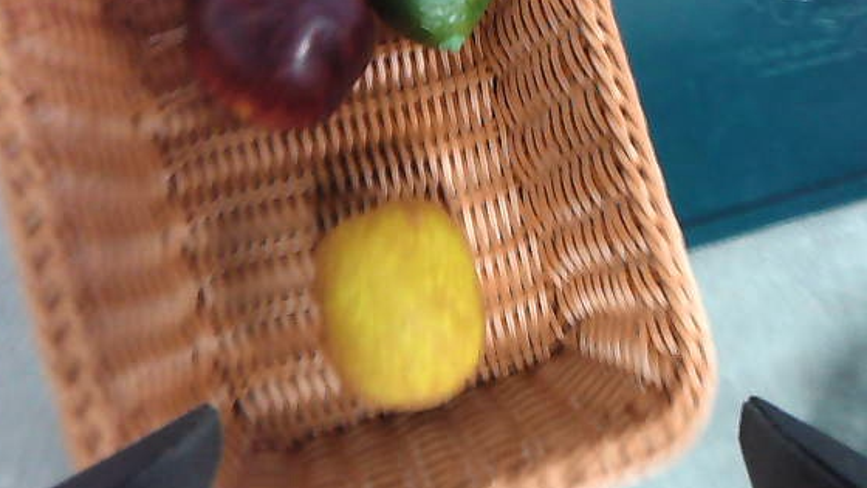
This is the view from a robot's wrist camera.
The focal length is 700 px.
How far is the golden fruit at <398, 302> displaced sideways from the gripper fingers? Close to 28 millimeters left.
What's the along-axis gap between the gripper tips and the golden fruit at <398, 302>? About 99 millimeters, forward only.
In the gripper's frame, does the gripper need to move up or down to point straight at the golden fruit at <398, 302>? Move down.
